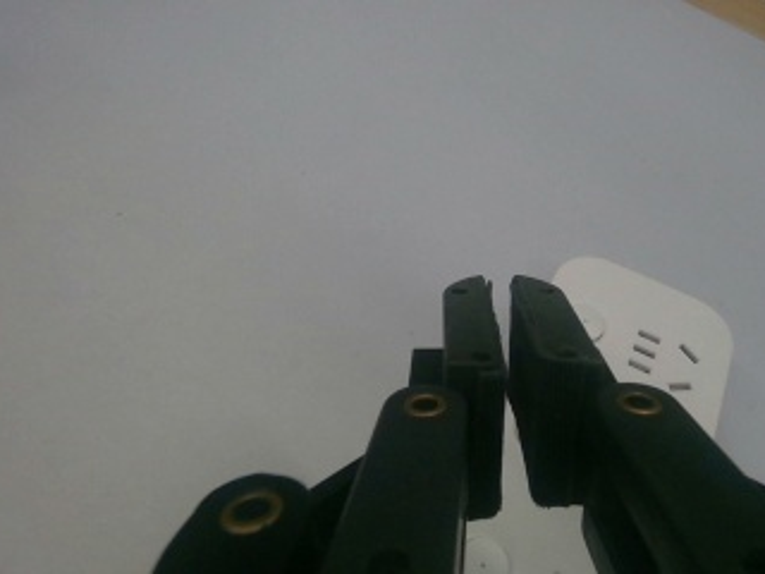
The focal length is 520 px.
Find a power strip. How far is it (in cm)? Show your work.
Position in the image: (658, 331)
Edges: (556, 278), (725, 379)
Span in pixels = √((725 − 556)² + (379 − 278)²) = 197 px
True span ≈ 6.5 cm
Depth = focal length × true span ÷ span in pixels = 520 × 6.5 ÷ 197 = 17.2 cm
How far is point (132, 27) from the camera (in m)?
0.306
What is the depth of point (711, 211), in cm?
26.1
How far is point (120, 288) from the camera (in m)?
0.211
